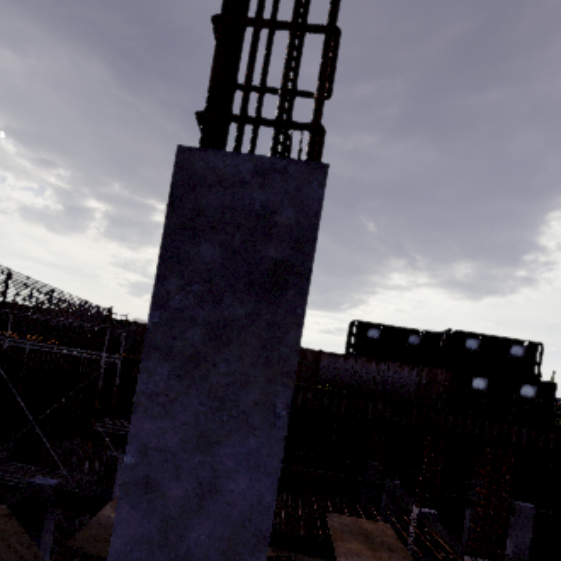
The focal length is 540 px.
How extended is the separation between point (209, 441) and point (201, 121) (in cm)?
130

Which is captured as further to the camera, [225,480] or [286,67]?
[286,67]

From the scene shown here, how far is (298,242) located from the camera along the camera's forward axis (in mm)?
2149

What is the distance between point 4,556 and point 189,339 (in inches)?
300

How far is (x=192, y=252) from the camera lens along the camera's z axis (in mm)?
2149

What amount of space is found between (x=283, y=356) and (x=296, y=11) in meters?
1.40

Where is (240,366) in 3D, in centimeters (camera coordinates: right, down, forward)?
(-16, 34, 206)

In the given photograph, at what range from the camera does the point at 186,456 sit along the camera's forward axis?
1996 millimetres

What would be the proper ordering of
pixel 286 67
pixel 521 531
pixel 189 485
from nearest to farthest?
pixel 189 485
pixel 286 67
pixel 521 531

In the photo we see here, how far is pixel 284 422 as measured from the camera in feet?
6.62

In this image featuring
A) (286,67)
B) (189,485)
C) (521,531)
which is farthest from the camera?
(521,531)

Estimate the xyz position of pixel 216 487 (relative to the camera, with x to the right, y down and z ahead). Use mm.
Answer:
(-247, 790, 1973)

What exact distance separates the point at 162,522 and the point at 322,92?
181 cm

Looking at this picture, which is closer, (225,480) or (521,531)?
(225,480)

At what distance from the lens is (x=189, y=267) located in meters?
2.14

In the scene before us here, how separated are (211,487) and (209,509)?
8 centimetres

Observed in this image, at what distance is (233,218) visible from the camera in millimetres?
2172

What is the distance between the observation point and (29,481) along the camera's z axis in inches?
452

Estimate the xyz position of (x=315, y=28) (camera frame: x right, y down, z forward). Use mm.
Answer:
(124, -981, 2352)

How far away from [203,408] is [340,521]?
12.8 meters

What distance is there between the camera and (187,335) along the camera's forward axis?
2085 mm

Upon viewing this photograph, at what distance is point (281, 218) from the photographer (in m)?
2.17
